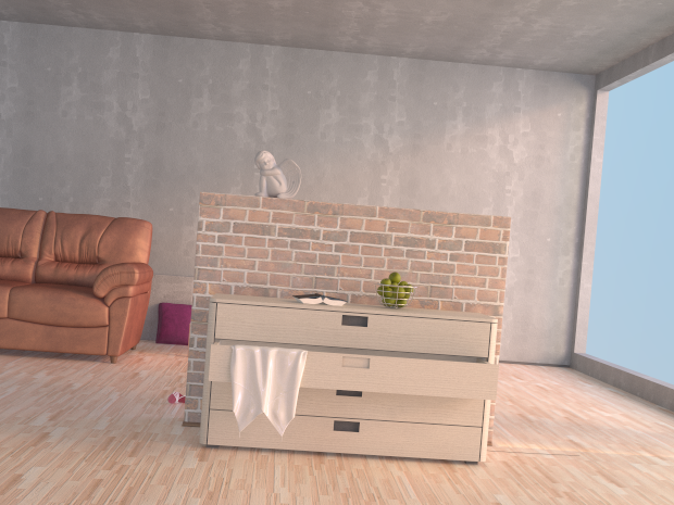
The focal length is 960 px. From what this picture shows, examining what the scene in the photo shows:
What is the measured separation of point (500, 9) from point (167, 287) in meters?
3.39

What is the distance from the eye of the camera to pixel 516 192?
26.6 ft

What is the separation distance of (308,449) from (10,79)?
5.18m

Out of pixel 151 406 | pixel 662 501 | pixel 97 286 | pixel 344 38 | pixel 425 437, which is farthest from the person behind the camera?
pixel 344 38

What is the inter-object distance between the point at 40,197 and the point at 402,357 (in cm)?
502

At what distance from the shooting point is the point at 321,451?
3.90 m

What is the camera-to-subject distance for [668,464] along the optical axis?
428 cm

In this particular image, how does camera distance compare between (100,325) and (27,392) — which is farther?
(100,325)

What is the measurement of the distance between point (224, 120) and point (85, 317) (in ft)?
8.00

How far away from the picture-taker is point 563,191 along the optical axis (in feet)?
26.6

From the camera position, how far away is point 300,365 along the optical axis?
12.0 feet

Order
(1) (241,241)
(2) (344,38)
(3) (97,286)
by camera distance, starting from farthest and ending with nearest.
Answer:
(2) (344,38)
(3) (97,286)
(1) (241,241)

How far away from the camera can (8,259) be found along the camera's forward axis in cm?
681

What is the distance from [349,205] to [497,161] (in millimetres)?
3984

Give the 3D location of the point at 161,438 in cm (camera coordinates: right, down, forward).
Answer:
(-74, 78, 402)

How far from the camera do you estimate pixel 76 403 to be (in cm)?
469

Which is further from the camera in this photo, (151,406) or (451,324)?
(151,406)

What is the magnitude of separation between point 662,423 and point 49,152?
5159 millimetres

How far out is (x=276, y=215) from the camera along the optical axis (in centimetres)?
434

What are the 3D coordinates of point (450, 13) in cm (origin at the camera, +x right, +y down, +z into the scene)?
(76, -159, 648)

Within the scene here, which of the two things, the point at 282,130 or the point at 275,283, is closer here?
the point at 275,283

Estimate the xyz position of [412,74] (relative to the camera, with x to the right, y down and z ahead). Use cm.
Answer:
(63, -147, 804)

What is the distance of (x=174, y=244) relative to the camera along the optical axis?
7944mm
